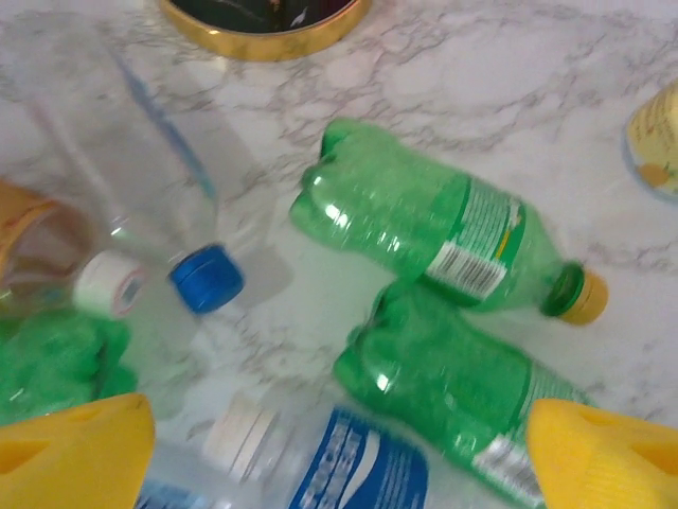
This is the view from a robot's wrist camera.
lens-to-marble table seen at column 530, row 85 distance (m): 0.262
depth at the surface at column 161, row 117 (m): 0.201
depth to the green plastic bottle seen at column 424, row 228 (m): 0.182
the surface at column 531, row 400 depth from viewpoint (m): 0.167
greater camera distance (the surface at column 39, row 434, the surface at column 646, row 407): surface at column 646, row 407
